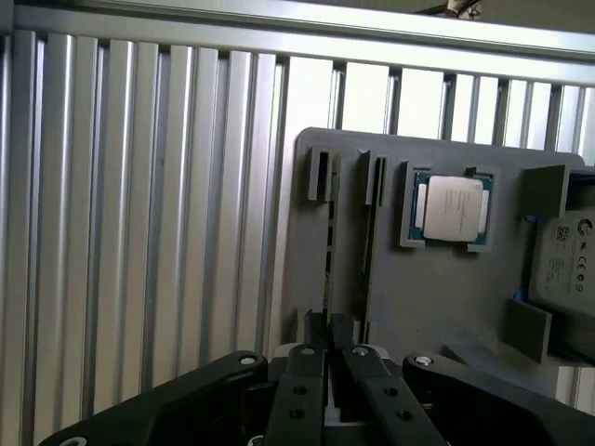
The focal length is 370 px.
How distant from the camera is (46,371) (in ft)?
0.835

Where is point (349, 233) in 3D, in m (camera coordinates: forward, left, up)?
(0.252, -0.036, -0.004)

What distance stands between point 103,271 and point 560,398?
354 millimetres

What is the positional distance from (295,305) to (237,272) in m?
0.047

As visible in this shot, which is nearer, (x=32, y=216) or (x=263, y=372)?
(x=263, y=372)

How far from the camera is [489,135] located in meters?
0.263

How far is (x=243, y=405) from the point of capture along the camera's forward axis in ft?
0.322

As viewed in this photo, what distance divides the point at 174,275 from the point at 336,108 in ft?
0.538

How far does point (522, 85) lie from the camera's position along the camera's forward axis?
0.865 ft

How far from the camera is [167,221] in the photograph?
25.5 centimetres

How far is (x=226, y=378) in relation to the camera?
95mm

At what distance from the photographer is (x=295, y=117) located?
0.835ft

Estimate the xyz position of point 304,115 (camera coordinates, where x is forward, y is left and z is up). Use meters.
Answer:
(0.255, -0.005, 0.078)

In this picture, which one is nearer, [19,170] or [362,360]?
[362,360]

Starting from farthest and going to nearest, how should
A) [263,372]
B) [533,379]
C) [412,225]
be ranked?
1. [533,379]
2. [412,225]
3. [263,372]

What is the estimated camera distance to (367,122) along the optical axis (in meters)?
0.257

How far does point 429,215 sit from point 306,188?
0.274 feet
